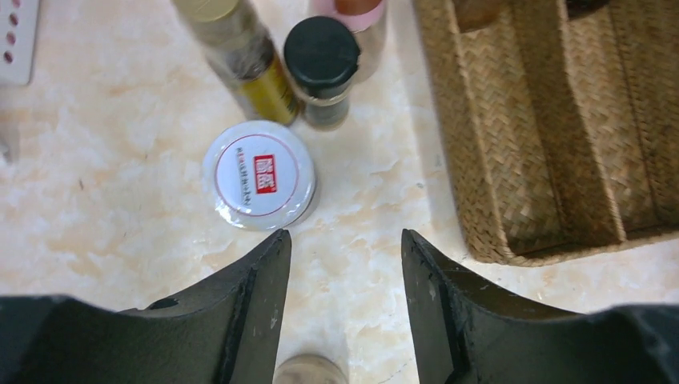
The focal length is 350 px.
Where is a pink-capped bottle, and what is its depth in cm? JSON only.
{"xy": [368, 34], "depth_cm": 20.9}
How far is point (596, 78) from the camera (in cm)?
29.4
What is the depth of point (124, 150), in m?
0.280
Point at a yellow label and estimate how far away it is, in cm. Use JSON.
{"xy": [267, 91], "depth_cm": 20.1}
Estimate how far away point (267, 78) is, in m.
0.187
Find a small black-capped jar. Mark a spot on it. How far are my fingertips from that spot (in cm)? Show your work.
Where the fingertips would meet: pixel (345, 237), depth ≈ 14.9 cm
Small black-capped jar: pixel (321, 51), depth ≈ 18.4 cm
Forward = object depth - fingertip depth = 18.4 - 14.9 = 3.5 cm
Right of the fingertips ≈ -1.3 cm
Down from the fingertips ≈ -9.4 cm
Total distance = √(forward² + right² + down²) = √(3.5² + (-1.3)² + (-9.4)²) = 10.1 cm
